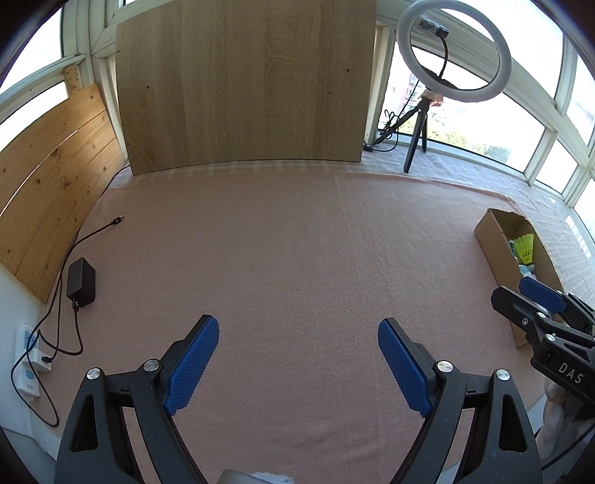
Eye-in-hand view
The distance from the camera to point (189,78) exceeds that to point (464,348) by 3 inches.
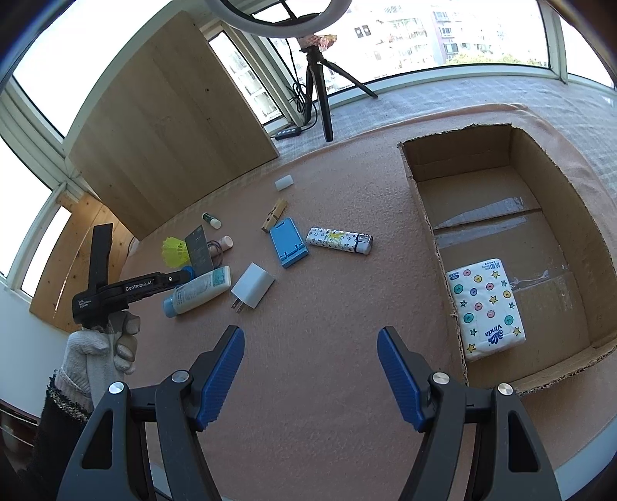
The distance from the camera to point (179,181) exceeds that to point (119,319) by 10 inches.
